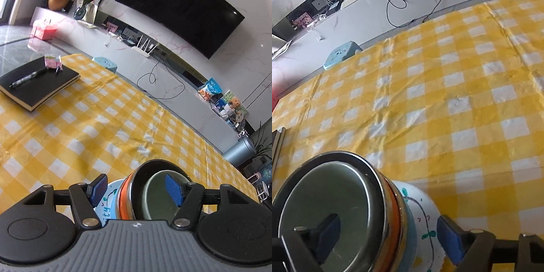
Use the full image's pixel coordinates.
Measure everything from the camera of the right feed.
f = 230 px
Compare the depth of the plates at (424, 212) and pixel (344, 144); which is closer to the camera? plates at (424, 212)
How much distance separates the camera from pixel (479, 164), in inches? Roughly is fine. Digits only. 10
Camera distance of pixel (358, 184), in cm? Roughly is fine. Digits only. 15
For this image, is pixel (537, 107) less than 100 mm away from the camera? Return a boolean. false
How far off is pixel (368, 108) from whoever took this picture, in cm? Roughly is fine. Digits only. 39
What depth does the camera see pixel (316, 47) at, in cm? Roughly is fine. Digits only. 152
